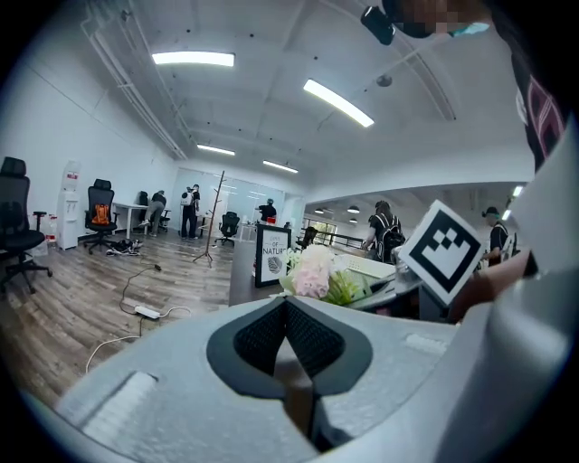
Where in the image do you see the flowers, and how far from the camera (in metres)? Answer 'missing' if you can't see it. Answer: column 311, row 270, 0.15 m
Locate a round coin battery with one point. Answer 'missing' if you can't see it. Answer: missing
Report the depth value at the surface at column 292, row 143. Tell me briefly. Answer: Around 3.98 m.
distance camera the surface at column 283, row 213
Tell me briefly. Answer: Depth: 5.28 m.
